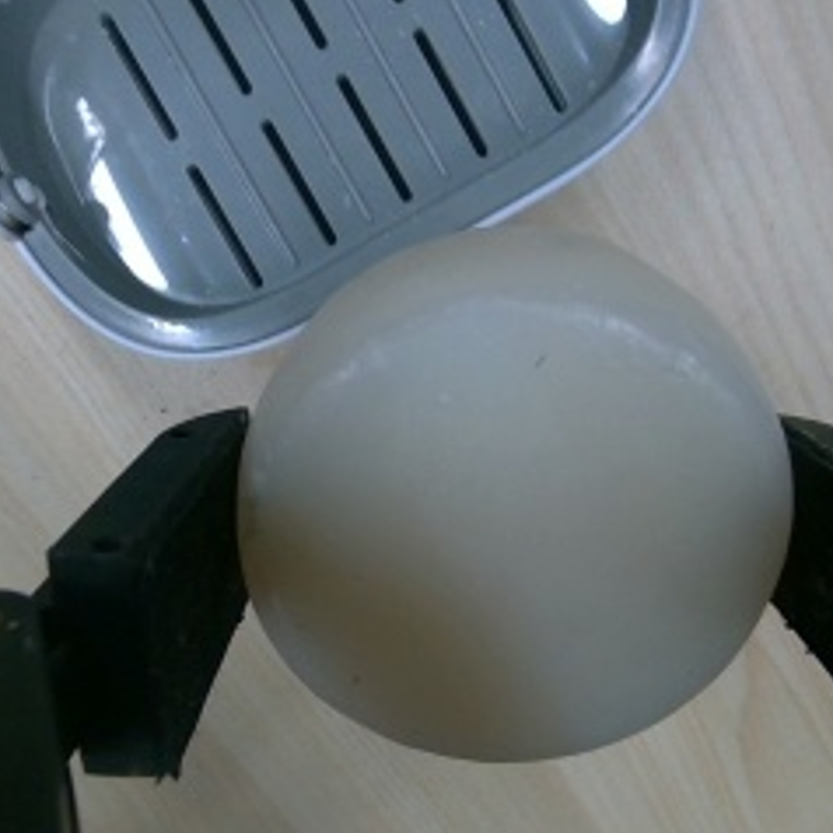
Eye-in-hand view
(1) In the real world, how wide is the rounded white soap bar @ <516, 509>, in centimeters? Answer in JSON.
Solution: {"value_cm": 5.9}
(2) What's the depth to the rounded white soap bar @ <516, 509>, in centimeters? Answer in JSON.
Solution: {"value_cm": 7.9}
